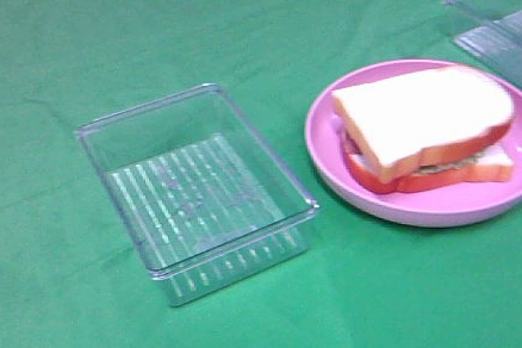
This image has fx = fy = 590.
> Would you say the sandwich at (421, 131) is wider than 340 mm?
No
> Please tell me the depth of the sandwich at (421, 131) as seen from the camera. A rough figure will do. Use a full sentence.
From the lens, the sandwich at (421, 131) is about 48 cm away.
